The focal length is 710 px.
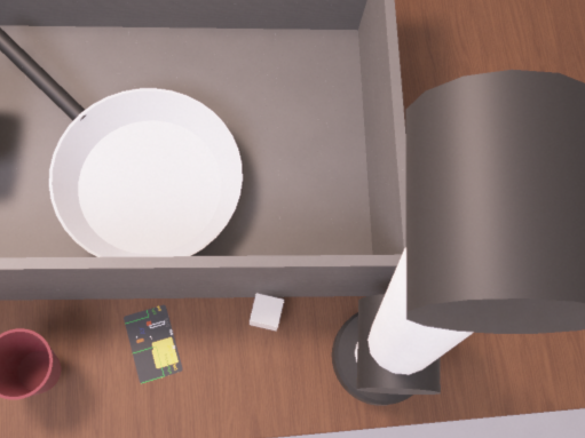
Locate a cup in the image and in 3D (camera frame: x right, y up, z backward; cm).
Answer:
[20, 365], at (-32.9, -17.7, -84.9)

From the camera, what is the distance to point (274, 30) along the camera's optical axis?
1013mm

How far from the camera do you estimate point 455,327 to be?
34.2 centimetres

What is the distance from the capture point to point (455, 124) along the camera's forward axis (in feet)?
0.991

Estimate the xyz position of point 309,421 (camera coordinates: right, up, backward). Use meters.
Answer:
(0.021, -0.246, -0.862)

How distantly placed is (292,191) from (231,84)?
17.8cm

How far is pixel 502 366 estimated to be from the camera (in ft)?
2.953

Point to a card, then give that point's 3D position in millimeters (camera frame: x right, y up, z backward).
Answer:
[152,344], at (-172, -155, -872)

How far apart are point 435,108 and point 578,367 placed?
0.707 m

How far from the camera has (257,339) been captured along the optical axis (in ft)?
2.905

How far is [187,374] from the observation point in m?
0.866

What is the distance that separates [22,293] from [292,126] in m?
0.409

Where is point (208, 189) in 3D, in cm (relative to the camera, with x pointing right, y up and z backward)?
(-11.0, 3.9, -93.1)

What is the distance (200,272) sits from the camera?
2.484 feet

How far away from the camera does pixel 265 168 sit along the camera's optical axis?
3.115 feet

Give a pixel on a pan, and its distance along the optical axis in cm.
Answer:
(136, 167), 93.2 cm

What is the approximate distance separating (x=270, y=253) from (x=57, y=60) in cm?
40.1
